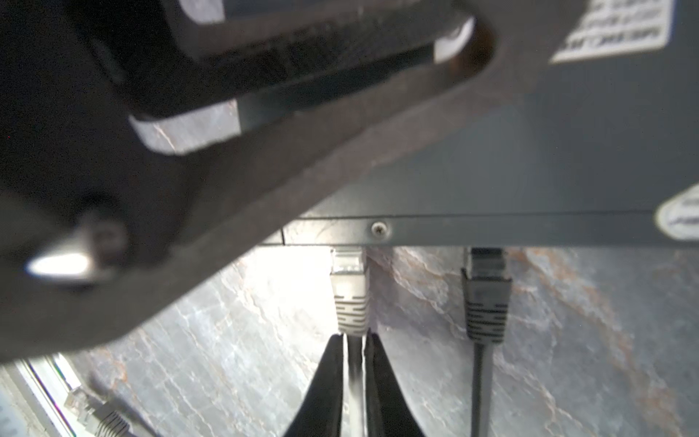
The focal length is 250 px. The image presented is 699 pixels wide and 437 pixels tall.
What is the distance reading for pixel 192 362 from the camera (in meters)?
0.139

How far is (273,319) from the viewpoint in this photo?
0.390 feet

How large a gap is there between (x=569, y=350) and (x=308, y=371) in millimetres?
109

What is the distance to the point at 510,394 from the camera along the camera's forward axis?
0.323 feet

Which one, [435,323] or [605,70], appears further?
[435,323]

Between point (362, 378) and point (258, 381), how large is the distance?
0.223 feet

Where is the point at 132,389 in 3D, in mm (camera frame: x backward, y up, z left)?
(-157, -107, 141)

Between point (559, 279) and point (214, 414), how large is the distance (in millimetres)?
185

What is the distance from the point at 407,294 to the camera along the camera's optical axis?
0.100 meters

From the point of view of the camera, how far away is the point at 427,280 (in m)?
0.097

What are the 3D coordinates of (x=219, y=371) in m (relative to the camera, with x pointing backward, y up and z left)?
(-0.135, -0.083, 0.074)

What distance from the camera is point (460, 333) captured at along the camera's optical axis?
0.322 feet

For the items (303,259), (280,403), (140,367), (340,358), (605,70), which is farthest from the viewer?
(140,367)

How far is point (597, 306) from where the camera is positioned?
0.085 metres

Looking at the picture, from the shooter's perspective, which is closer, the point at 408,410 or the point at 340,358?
the point at 408,410

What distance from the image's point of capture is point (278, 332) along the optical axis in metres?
0.120

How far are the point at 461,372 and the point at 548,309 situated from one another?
41 mm
